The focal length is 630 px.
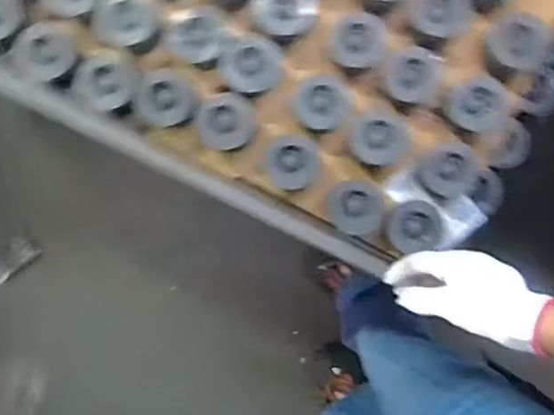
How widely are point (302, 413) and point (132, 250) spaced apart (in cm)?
51.3

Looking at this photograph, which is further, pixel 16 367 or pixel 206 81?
pixel 16 367

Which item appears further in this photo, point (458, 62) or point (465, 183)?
point (458, 62)

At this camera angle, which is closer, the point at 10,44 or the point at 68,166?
the point at 10,44

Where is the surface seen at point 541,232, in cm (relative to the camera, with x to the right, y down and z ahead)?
(51.0, 4.9, 119.7)

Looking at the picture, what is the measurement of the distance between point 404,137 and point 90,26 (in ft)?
1.849

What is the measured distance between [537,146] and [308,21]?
1.666 ft

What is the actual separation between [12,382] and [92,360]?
175 millimetres

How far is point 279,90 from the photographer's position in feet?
3.461

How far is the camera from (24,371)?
138.4 centimetres

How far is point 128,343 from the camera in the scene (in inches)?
54.90

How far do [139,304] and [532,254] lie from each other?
2.763 ft

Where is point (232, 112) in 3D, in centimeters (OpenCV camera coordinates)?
(-7.2, -15.4, 101.3)

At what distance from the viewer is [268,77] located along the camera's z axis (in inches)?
40.77

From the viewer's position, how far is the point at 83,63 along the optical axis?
997mm

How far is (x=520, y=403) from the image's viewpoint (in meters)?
0.629

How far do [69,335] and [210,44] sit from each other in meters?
0.755

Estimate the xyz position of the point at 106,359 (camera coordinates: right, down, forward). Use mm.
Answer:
(-377, 335, 1389)

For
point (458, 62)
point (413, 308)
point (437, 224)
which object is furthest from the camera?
point (458, 62)

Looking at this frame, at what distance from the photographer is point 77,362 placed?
1.387 metres

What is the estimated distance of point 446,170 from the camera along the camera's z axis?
3.327 feet

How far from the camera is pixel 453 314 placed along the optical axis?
0.541 m

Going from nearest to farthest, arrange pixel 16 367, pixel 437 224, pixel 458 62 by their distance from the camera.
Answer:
pixel 437 224 < pixel 458 62 < pixel 16 367
